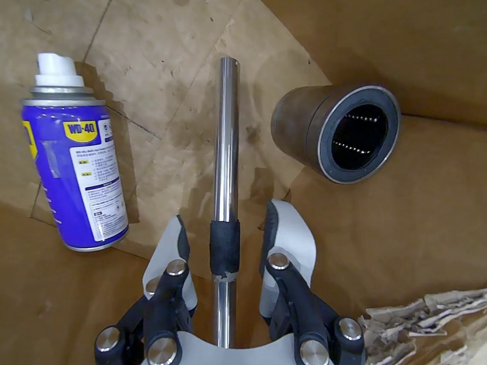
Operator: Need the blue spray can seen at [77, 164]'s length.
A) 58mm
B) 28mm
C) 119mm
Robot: C
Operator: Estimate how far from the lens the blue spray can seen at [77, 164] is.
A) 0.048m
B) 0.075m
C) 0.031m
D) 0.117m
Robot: D
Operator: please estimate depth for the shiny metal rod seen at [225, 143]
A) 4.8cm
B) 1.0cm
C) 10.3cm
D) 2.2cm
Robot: C
